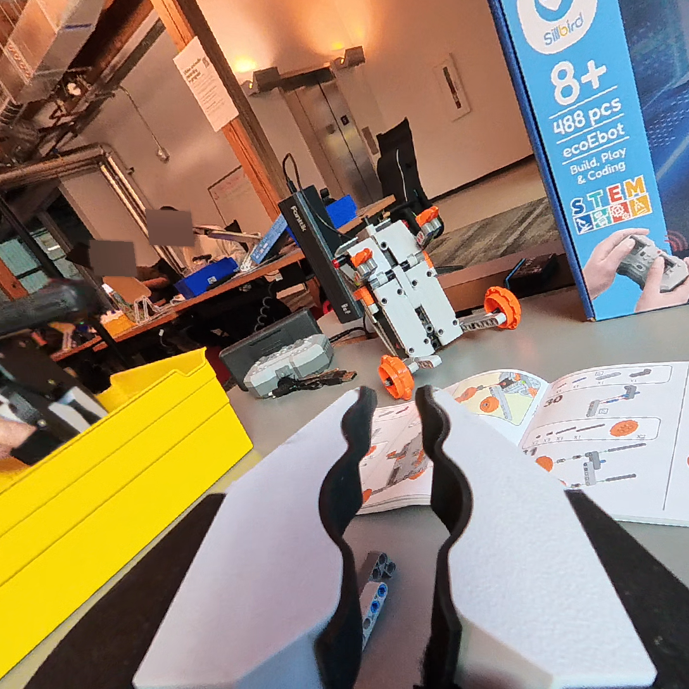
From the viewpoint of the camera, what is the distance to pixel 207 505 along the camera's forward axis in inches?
3.61

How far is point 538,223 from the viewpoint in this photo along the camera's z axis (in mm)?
3929

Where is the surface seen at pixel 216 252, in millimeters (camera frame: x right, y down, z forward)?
(-798, -536, 3665)

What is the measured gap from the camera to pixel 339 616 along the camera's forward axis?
6.7 cm

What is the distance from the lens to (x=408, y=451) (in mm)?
318

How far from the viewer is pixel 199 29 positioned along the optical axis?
3.555m

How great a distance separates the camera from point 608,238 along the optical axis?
13.45 inches

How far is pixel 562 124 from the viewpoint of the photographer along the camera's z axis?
330 millimetres

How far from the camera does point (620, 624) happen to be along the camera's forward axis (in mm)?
60

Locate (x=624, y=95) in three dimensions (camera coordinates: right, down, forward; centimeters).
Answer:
(16.2, -13.7, 30.3)

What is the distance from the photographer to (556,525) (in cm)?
7.9
